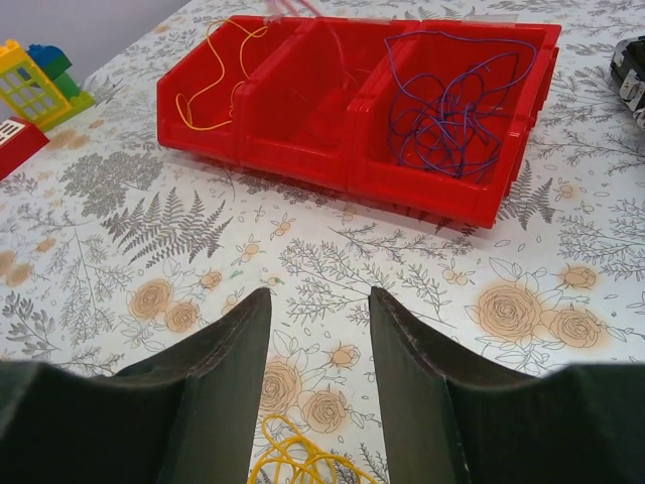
Does the red tray at column 292, row 101 lie left or right of the jaws?
Answer:
Looks like left.
With 60cm more along my pointing direction, would I still be short of the red tray at column 292, row 101?
Answer:
no
